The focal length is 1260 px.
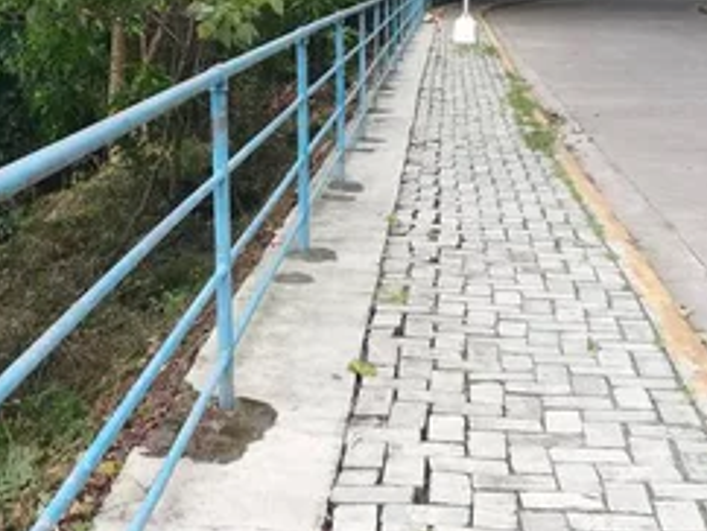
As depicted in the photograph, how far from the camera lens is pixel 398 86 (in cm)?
1417

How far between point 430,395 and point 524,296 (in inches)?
58.0

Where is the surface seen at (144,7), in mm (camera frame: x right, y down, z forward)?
(-1167, -1442, 6895)

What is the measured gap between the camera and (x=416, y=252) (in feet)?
22.0

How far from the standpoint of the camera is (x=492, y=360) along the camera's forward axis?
16.3ft

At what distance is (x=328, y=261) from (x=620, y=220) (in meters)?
2.33

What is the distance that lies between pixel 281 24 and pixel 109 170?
9.09ft

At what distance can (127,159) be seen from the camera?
34.9 feet

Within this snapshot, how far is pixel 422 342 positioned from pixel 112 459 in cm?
163

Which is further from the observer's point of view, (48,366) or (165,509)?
(48,366)

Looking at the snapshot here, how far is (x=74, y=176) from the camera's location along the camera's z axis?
12558 mm

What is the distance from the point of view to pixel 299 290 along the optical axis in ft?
18.9

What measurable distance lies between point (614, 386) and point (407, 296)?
56.0 inches

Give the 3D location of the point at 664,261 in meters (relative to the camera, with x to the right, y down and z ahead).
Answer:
(1.67, -0.03, 6.82)

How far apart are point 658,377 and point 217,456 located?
1.77 m

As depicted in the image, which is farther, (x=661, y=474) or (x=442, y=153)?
(x=442, y=153)

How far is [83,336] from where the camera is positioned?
7.76m

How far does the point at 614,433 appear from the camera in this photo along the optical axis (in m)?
4.20

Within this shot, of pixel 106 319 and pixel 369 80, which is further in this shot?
pixel 369 80

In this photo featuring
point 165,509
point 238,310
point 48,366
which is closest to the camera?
point 165,509

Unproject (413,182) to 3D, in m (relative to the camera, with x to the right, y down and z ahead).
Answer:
(0.41, -0.58, 8.75)

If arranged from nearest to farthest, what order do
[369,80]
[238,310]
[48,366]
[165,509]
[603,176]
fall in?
[165,509]
[238,310]
[48,366]
[603,176]
[369,80]

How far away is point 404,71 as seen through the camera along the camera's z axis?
51.9 ft
